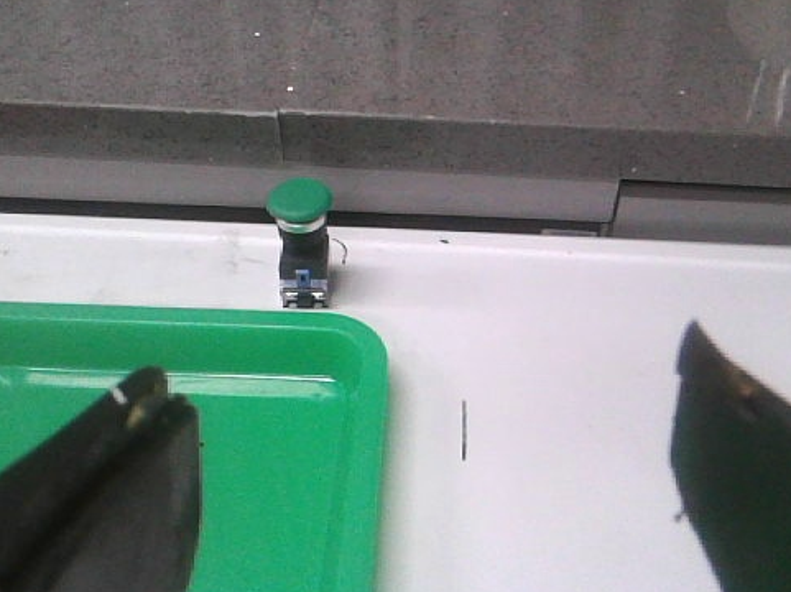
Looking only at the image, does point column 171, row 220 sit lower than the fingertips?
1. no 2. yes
1
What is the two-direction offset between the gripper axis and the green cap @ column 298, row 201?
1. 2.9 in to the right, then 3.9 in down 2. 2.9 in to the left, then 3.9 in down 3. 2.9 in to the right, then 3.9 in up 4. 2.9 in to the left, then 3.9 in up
2
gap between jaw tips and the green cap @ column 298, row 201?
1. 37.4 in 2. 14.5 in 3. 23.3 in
2
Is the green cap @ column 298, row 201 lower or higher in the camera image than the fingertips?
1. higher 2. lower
1
